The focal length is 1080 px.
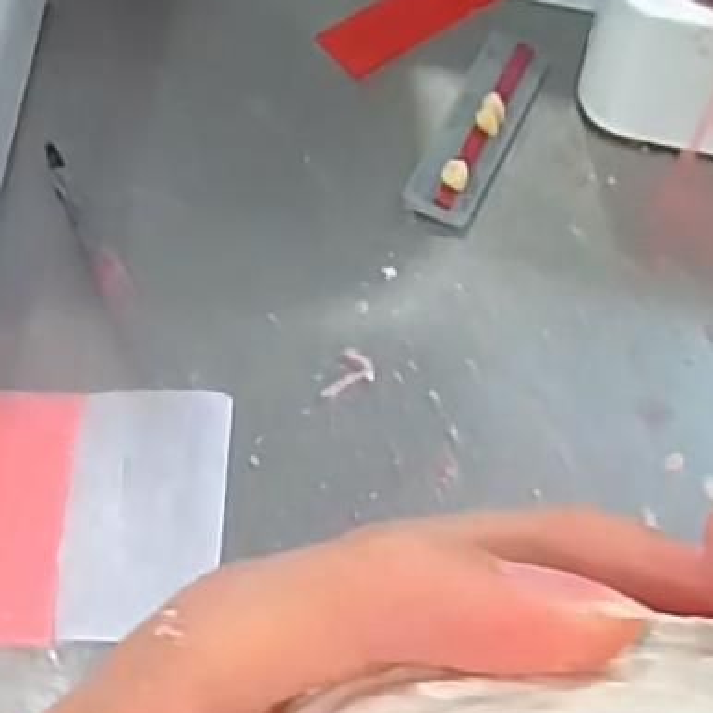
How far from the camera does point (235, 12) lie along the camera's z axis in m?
0.411

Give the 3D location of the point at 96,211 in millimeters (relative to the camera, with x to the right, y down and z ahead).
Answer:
(-85, -48, 353)

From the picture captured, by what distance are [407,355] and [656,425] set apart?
0.076m

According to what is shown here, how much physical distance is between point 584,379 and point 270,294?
10.0 centimetres

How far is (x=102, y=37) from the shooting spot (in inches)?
15.77

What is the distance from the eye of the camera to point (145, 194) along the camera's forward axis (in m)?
0.360

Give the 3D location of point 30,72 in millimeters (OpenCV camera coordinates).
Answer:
(-117, -101, 385)

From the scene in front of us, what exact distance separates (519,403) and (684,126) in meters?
0.114

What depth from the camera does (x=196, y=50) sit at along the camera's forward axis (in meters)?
0.400

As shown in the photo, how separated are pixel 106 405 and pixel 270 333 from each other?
0.055 meters

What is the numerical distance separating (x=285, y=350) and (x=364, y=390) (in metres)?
0.028

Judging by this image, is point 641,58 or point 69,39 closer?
point 641,58

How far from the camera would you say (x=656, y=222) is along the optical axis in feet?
1.173

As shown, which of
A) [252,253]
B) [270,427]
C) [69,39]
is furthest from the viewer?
[69,39]

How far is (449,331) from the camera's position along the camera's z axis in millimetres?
334

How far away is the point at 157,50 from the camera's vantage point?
1.313ft

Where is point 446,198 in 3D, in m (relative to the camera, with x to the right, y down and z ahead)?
(0.029, -0.051, 0.353)

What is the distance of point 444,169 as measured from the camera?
1.161 feet

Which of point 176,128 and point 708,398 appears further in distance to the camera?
point 176,128

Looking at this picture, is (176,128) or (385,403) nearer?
(385,403)

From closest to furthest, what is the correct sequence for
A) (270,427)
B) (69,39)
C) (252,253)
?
(270,427) < (252,253) < (69,39)

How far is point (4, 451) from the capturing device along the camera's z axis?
1.014ft

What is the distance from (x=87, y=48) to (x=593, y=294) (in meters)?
0.204
